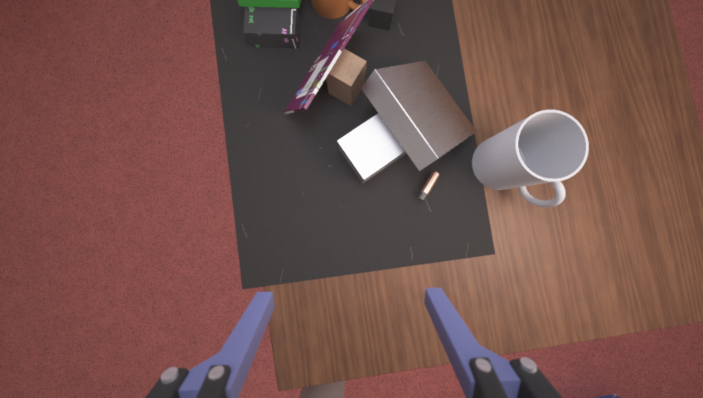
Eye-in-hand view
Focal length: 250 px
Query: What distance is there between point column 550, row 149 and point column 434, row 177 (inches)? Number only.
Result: 6.4
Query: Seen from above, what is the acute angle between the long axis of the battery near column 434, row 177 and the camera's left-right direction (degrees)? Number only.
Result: 59
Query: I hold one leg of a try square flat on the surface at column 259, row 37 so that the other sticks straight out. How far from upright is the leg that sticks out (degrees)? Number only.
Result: 89
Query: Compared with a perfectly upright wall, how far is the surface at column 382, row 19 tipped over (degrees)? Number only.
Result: 0
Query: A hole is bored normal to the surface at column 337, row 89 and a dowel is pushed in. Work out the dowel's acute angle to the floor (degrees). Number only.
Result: 0
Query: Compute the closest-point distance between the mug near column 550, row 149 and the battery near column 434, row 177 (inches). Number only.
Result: 2.3
